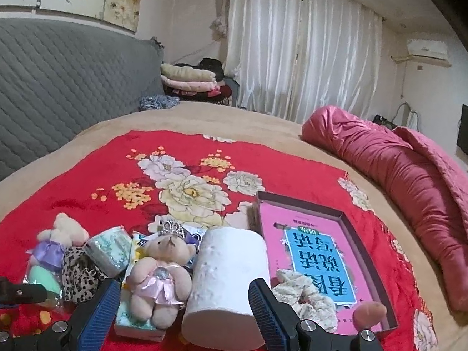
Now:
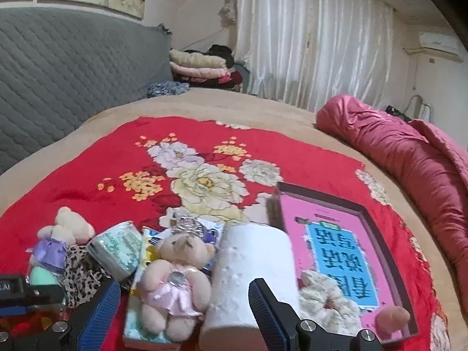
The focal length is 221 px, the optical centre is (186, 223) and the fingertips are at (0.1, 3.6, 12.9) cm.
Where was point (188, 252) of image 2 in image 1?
[172, 251]
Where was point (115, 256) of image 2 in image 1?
[108, 255]
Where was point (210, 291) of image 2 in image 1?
[190, 284]
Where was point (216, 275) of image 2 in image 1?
[196, 271]
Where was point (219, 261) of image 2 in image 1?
[199, 259]
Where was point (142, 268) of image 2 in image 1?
[132, 265]
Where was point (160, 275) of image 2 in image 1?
[147, 270]
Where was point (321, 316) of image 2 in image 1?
[296, 309]
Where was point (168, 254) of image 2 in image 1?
[154, 253]
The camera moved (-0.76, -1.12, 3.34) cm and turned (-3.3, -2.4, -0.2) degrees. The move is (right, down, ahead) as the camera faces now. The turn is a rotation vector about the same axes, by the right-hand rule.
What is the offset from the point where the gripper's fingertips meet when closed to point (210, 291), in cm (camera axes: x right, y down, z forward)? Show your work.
Same point in image 1: (190, 284)
Lens distortion: too large to triangulate
Depth by eye ≈ 18.6 cm
Right of the camera ≈ 2.1 cm
Down from the camera ≈ 6.0 cm
From the fingertips = (right, down, depth) − fingertips = (2.1, 6.0, 18.6) − (0.1, 3.6, 12.9) = (2.0, 2.4, 5.7) cm
Between the fingers? no
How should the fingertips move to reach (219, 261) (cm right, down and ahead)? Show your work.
Same point in image 1: (199, 259)
Lens distortion: small
Corrected for the turn = (199, 259) rotated by (3.3, 2.4, 0.2) degrees = (208, 246)
Parallax in y = 246 − 261 = -15 px
Pixels from centre = 246 − 223 = 23 px
Depth = (focal length × move down − pixels from centre × move ahead) ÷ parallax = (221 × (-1.12) − 23 × 3.34) ÷ (-15) = (-247.52 − 76.82) ÷ (-15) = -324.34 ÷ (-15) = 21.6 cm
Right of the camera ≈ 3.4 cm
Down from the camera ≈ 3.9 cm
From the fingertips = (right, down, depth) − fingertips = (3.4, 3.9, 21.6) − (0.1, 3.6, 12.9) = (3.3, 0.3, 8.7) cm
Between the fingers? no
